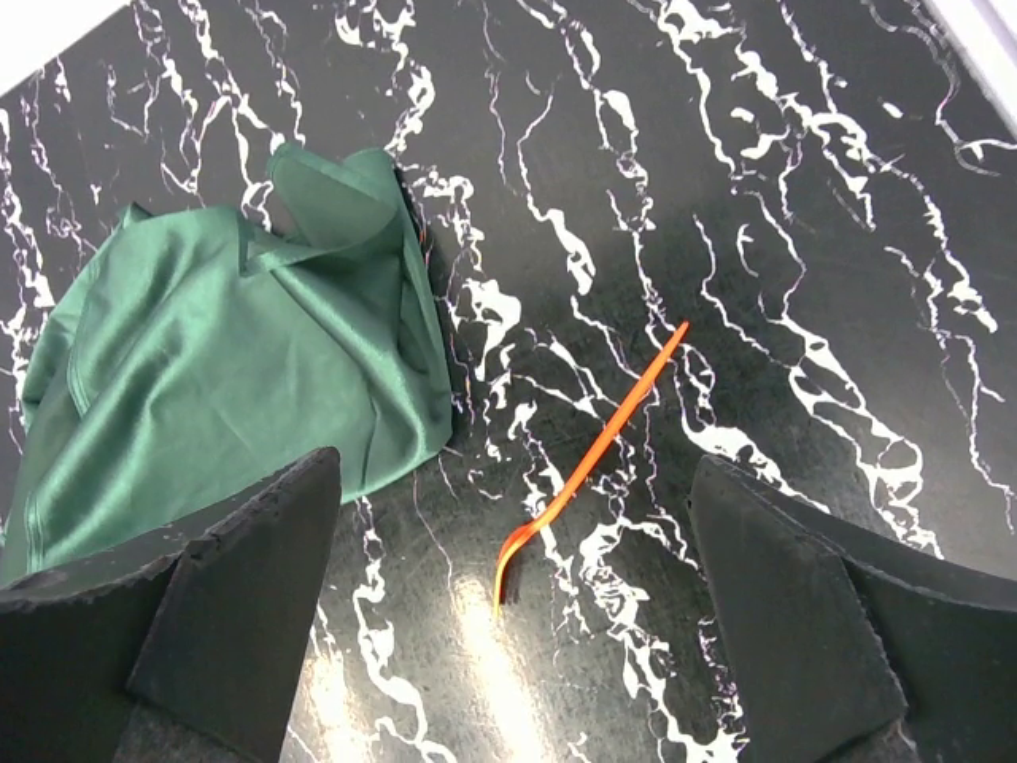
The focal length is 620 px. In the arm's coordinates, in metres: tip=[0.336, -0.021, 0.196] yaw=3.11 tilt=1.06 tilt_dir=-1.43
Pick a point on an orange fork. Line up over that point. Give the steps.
Orange fork: pixel (638, 393)
Where the gripper would land: (621, 480)
Error right in the picture ≈ 0.011 m
Error up in the picture ≈ 0.043 m
Picture right, in the arm's axes = (cos(yaw), sin(yaw)) = (cos(3.11), sin(3.11)) = (-1.000, 0.032)
Picture up, in the arm's axes = (-sin(yaw), cos(yaw)) = (-0.032, -1.000)
Move = error right × picture right + error up × picture up = 0.011 × (-1.000, 0.032) + 0.043 × (-0.032, -1.000) = (-0.012, -0.043) m
New position = tip + move = (0.336, -0.021) + (-0.012, -0.043) = (0.324, -0.064) m
Distance to move = √((-0.012)² + (-0.043)²) = 0.045 m
Already lined up (within 0.02 m)? 0.045 ≥ 0.02, so no
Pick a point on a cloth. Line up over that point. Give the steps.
Cloth: pixel (216, 348)
Where the gripper would land: (621, 480)
Error right in the picture ≈ -0.250 m
Error up in the picture ≈ 0.086 m
Picture right, in the arm's axes = (cos(yaw), sin(yaw)) = (cos(3.11), sin(3.11)) = (-1.000, 0.032)
Picture up, in the arm's axes = (-sin(yaw), cos(yaw)) = (-0.032, -1.000)
Move = error right × picture right + error up × picture up = -0.250 × (-1.000, 0.032) + 0.086 × (-0.032, -1.000) = (0.247, -0.094) m
New position = tip + move = (0.336, -0.021) + (0.247, -0.094) = (0.583, -0.115) m
Distance to move = √(0.247² + (-0.094)²) = 0.264 m
Already lined up (within 0.02 m)? 0.264 ≥ 0.02, so no
